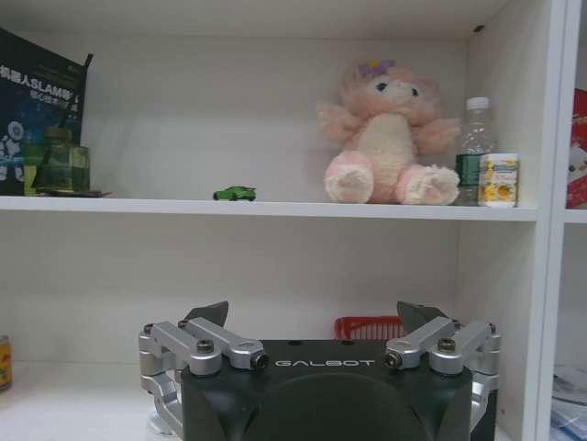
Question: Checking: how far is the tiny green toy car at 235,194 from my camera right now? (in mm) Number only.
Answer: 583

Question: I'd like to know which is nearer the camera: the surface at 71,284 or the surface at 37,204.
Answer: surface at 37,204

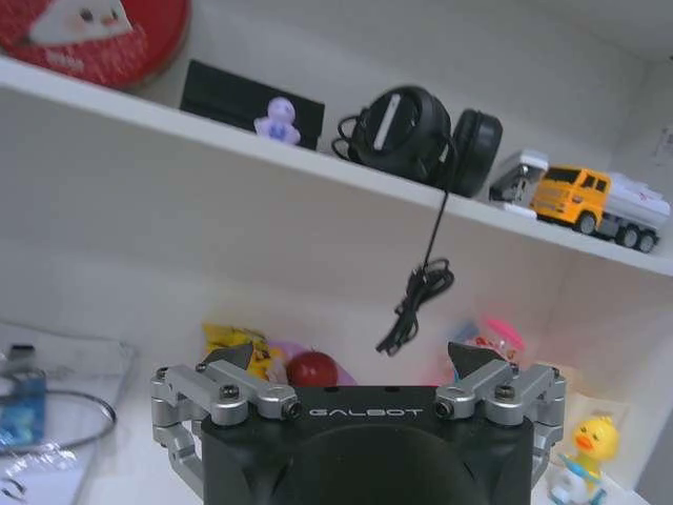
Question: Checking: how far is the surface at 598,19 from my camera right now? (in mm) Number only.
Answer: 637

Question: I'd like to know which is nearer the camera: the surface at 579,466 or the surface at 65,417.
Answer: surface at 65,417

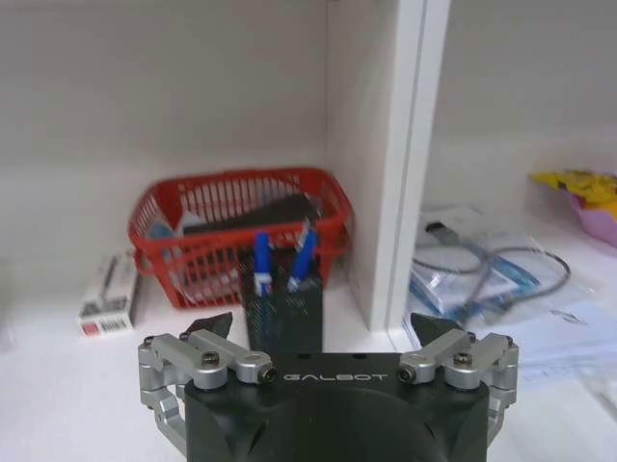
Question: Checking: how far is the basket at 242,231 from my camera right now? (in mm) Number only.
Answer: 397

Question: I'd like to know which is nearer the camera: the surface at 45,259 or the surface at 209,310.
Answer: surface at 209,310

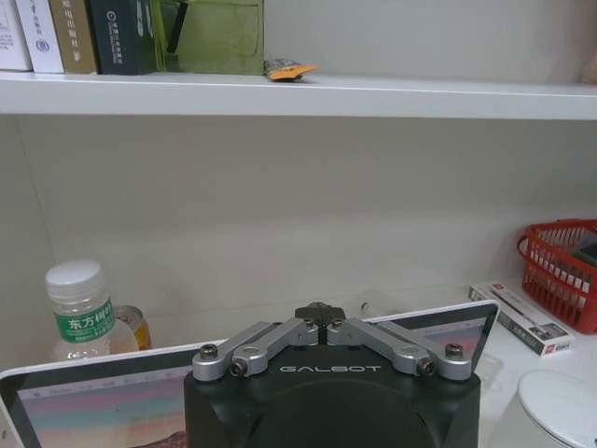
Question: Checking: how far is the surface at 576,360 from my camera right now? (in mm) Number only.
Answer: 508

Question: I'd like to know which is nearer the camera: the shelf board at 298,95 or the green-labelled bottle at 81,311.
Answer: shelf board

